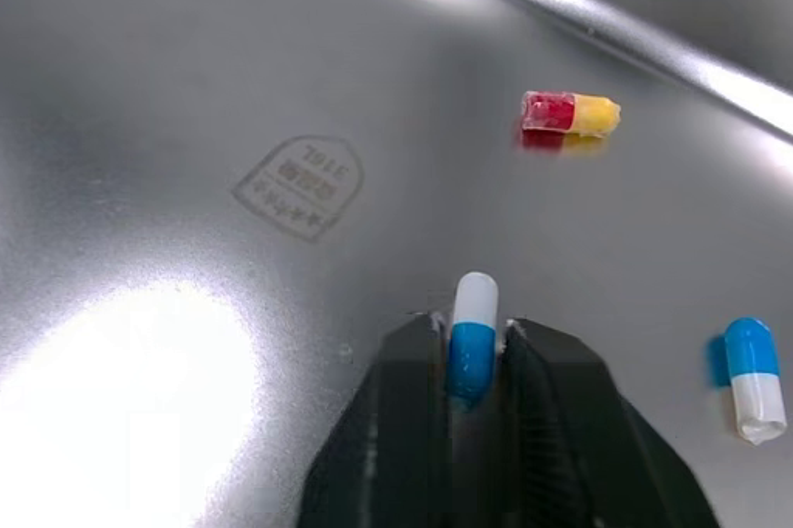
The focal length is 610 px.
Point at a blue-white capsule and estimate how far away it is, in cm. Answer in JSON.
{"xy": [471, 322], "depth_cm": 10.1}
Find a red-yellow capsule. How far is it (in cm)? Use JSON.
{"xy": [572, 115], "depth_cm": 12.2}
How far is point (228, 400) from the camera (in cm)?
9.7
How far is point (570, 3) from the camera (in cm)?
14.0
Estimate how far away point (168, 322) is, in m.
0.101
